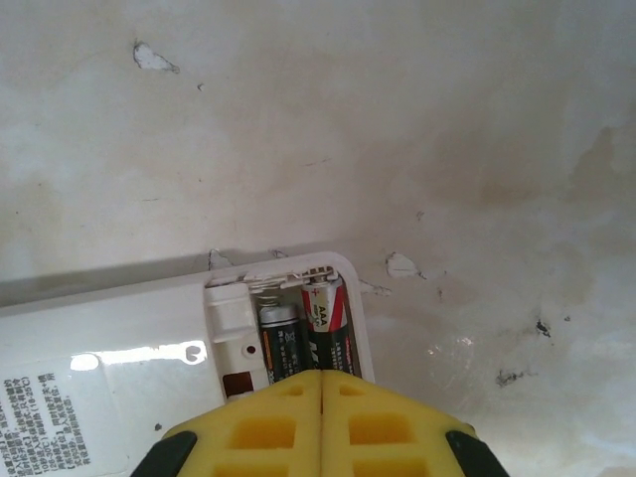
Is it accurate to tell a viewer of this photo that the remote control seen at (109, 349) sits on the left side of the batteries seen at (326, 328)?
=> yes
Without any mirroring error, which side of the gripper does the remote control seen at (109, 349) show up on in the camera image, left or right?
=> left
